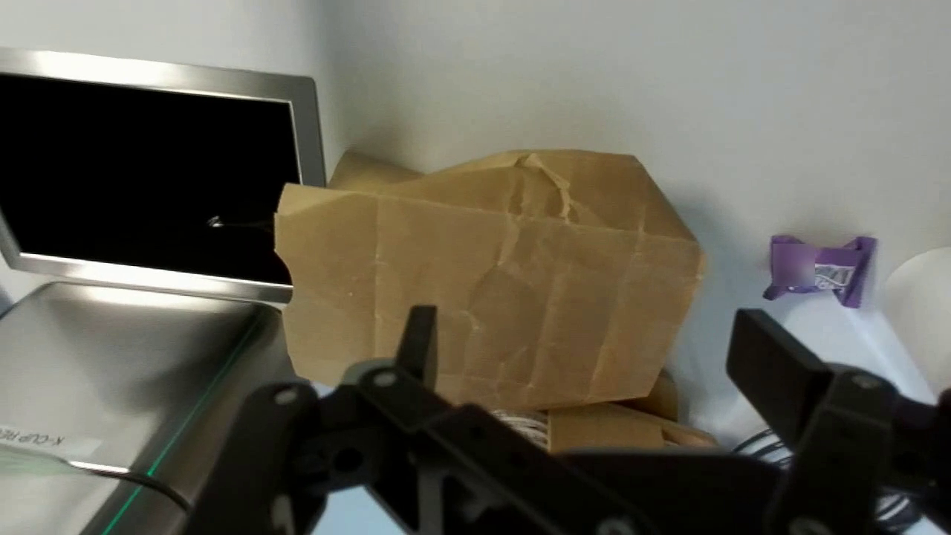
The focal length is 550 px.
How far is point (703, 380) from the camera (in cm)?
44.9
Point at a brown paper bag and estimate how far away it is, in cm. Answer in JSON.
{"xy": [536, 240], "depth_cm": 30.4}
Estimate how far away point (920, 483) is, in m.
0.113
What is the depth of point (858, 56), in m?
0.300
